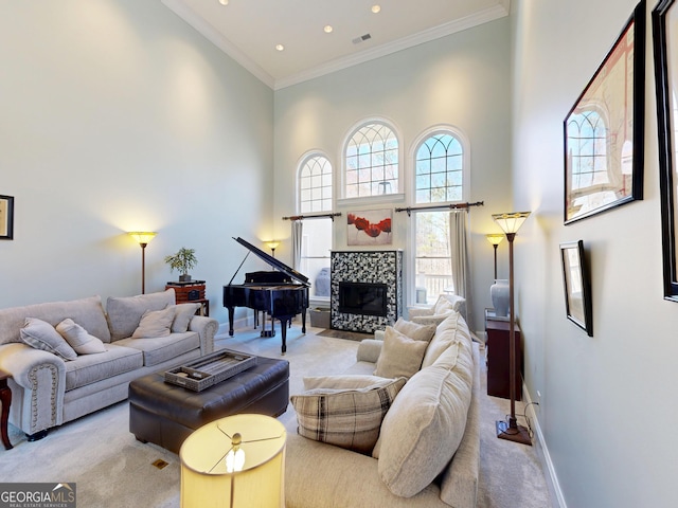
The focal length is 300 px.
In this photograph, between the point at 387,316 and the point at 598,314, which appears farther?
the point at 387,316

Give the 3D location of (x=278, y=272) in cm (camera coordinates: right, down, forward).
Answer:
(-122, 37, 604)

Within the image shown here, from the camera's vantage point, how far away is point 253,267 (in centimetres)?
674

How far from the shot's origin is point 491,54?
5.29 m

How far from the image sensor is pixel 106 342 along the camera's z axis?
3.38 m

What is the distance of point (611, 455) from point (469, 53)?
6.33 meters

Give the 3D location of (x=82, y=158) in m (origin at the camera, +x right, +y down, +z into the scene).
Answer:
(-3.34, -1.25, 3.92)

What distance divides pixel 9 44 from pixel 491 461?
6.18 meters

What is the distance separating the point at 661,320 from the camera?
80 cm

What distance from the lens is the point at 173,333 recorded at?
3.67 m

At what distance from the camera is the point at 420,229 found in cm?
594

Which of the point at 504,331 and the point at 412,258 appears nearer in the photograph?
the point at 504,331

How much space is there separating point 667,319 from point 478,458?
0.76m

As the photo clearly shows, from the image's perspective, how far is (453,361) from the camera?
150 centimetres

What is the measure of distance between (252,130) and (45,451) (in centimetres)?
617

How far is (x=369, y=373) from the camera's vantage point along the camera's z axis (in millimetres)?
2512

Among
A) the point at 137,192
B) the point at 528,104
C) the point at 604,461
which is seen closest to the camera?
the point at 604,461

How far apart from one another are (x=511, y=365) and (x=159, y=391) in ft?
9.09

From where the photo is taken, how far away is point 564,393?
5.52ft

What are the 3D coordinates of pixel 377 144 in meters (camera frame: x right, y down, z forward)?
(0.81, -2.31, 6.34)

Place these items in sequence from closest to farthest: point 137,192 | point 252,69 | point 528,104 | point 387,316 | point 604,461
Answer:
point 604,461
point 528,104
point 137,192
point 387,316
point 252,69

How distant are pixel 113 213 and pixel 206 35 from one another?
3.81 meters

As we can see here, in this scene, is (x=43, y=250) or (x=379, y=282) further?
(x=379, y=282)
